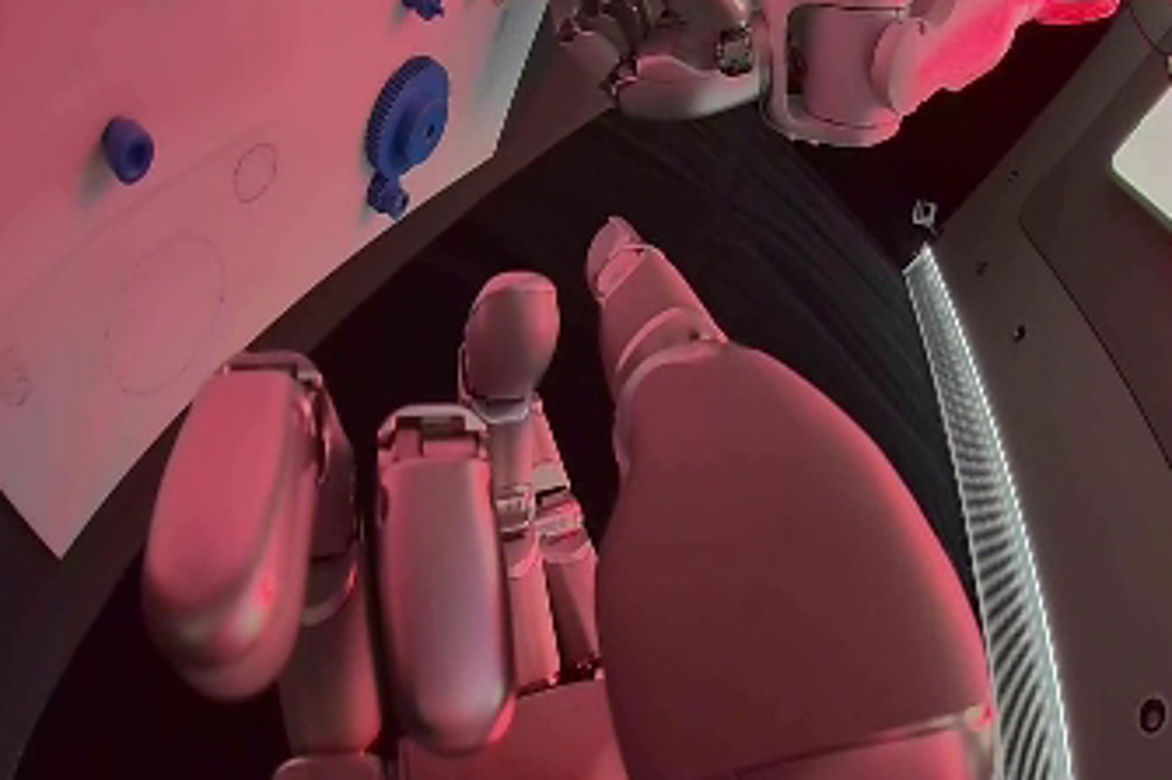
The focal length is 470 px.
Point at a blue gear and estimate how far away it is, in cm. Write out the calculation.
Location: (407, 120)
Edge pixels: (367, 201), (436, 64)
Size in the image = sqrt((436 - 367)**2 + (201 - 64)**2) = 153 px
Physical size ~ 7.7 cm
Depth = focal length * physical size / size in the image = 470 * 7.7 / 153 = 23.7 cm
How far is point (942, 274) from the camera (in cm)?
225.7
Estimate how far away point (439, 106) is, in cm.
23.7
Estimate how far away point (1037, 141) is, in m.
1.90
